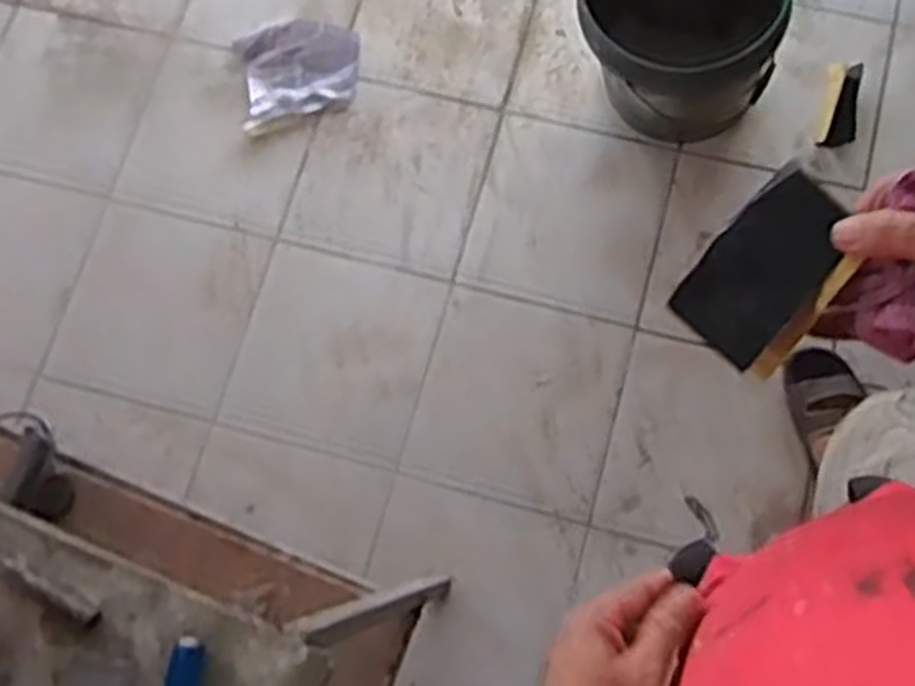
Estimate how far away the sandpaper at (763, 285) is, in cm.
55.9
